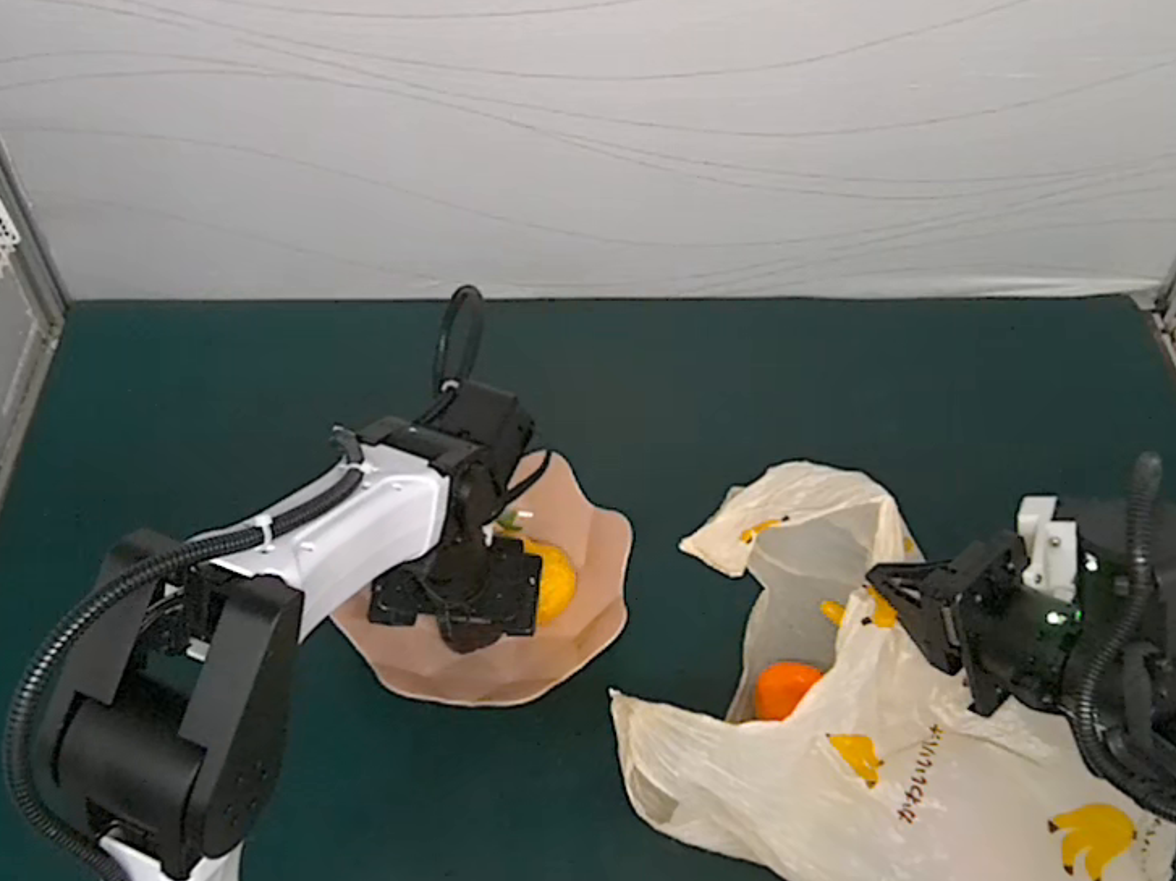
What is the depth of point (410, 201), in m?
1.172
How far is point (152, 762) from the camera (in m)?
0.515
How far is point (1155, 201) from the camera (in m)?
1.198
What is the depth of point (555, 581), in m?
0.974
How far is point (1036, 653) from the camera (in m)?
0.659
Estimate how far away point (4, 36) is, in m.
1.033
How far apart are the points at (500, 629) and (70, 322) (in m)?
0.666
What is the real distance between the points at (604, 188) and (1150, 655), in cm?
72.1
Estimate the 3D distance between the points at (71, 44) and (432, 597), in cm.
59.7
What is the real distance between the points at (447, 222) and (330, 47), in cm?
21.1
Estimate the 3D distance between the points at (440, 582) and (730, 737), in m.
0.224
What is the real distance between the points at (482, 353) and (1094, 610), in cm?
44.0
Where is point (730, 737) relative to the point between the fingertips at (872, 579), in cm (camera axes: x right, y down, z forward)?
-10.2, 9.0, -5.6
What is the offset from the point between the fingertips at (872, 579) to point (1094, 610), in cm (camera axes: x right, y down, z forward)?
7.0, -0.9, -17.6
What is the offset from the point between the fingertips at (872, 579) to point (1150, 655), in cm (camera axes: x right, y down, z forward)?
9.0, 1.0, -19.4
